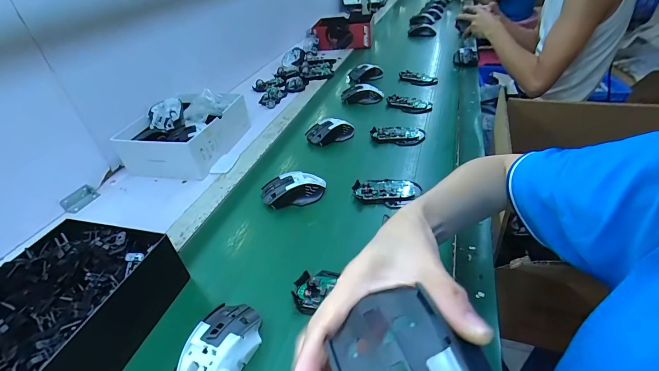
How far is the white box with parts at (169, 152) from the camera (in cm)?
77.2
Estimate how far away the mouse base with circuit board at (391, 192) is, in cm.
57.0
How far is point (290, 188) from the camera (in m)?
0.57
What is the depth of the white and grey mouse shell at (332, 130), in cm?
74.7
